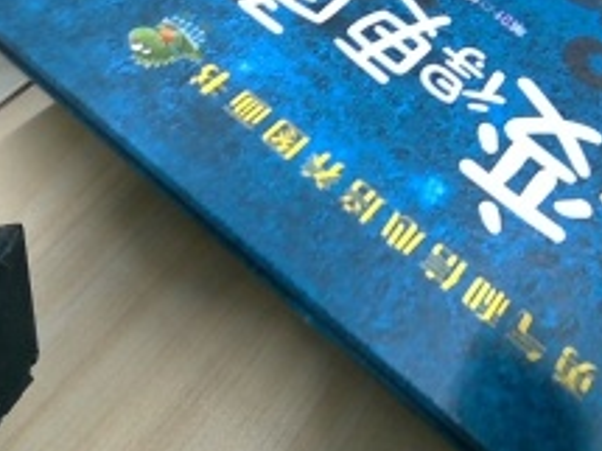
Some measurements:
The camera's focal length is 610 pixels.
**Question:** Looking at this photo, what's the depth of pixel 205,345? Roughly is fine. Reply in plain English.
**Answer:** Pixel 205,345 sits 14 cm from the camera.

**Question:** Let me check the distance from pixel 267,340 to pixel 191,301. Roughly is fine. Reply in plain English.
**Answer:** A string stretched from pixel 267,340 to pixel 191,301 would measure 2 cm.

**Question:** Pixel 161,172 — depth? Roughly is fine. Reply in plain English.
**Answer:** Pixel 161,172 lies at roughly 10 cm from the camera.

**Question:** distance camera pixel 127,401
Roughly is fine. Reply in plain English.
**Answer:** Looking through the camera, pixel 127,401 is about 13 cm away.

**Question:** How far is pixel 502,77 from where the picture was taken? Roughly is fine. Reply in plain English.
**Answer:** As far as I can tell, pixel 502,77 is 14 cm from the camera.

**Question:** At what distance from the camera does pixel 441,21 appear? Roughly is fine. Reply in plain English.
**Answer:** The scene depth at pixel 441,21 is 14 cm.

